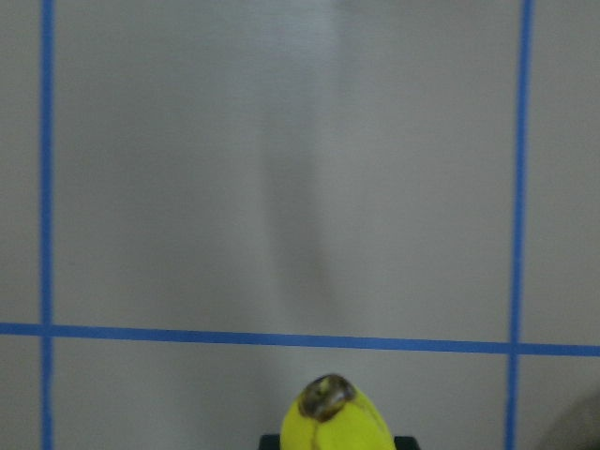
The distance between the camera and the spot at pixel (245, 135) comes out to 361 mm.
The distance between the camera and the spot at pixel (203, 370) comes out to 369 mm.
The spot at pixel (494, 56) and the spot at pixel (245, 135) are 224 mm apart.
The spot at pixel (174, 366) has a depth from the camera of 367 mm.
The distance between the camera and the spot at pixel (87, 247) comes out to 358 mm.
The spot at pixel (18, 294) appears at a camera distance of 357 mm.
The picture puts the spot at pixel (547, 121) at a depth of 376 mm.
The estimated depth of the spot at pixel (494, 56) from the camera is 370 mm.
